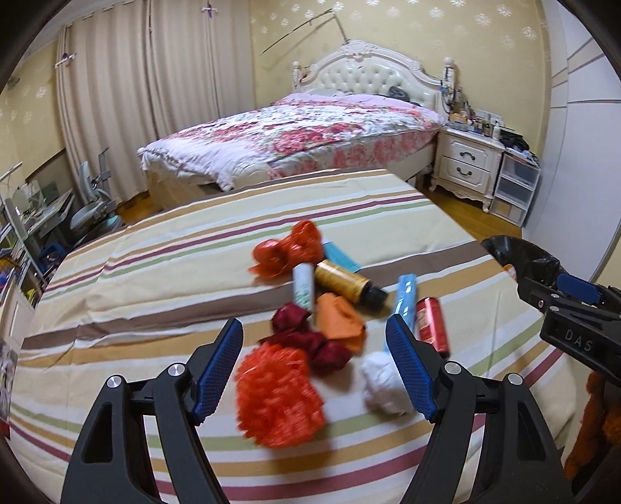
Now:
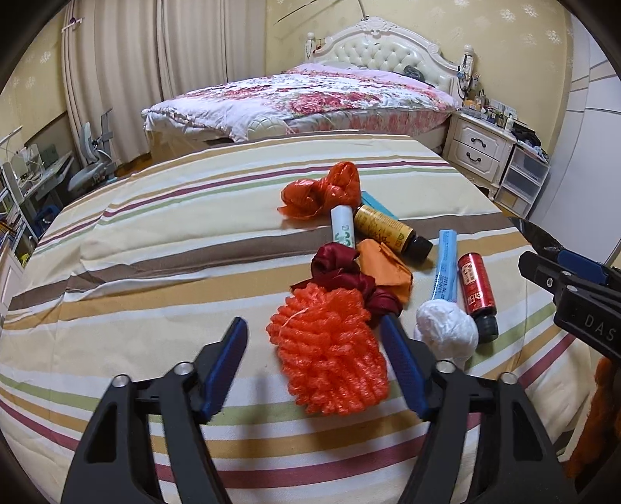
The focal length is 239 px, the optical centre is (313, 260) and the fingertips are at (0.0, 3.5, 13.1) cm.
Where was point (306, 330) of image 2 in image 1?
[252, 385]
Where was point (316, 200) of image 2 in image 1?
[281, 259]
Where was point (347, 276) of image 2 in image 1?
[297, 334]
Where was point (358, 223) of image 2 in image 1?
[318, 279]
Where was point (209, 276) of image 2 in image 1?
[194, 331]
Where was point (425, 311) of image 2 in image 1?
[364, 364]
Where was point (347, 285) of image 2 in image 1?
[295, 344]
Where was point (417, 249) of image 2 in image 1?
[372, 300]
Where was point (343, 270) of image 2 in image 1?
[295, 329]
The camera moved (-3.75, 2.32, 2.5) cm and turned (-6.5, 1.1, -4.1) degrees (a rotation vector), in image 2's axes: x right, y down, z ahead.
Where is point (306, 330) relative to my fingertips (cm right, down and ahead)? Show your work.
Match in image 1: (252, 385)
Lens distortion: too large to triangulate
Depth by eye ≈ 10.3 cm
Right of the camera = (x - centre x) · depth / focal length = (306 - 313) · 10.3 / 239 = -0.3 cm
Down from the camera = (y - centre y) · depth / focal length = (330 - 260) · 10.3 / 239 = 3.0 cm
Offset = (right, down, depth) - fingertips = (-0.3, 3.0, 10.3) - (0.0, 3.5, 13.1) = (-0.3, -0.5, -2.8) cm
Between the fingers? maybe
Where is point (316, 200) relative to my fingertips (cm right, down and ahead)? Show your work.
Match in image 1: (281, 259)
Lens distortion: small
With the camera's turn undone = (281, 259) rotated by (6.5, -1.1, 4.1) degrees = (277, 229)
Parallax in x = 277 - 316 = -39 px
Pixels from centre = 277 - 313 = -36 px
Depth = (focal length · move right - pixels from centre · move ahead) / parallax = (239 · (-3.75) - (-36) · 2.5) / (-39) = (-896.25 - (-90)) / (-39) = -806.25 / (-39) = 20.7 cm
Right of the camera = (x - centre x) · depth / focal length = (316 - 313) · 20.7 / 239 = 0.3 cm
Down from the camera = (y - centre y) · depth / focal length = (200 - 260) · 20.7 / 239 = -5.2 cm
Offset = (right, down, depth) - fingertips = (0.3, -5.2, 20.7) - (0.0, 3.5, 13.1) = (0.3, -8.7, 7.6) cm
Between the fingers? no
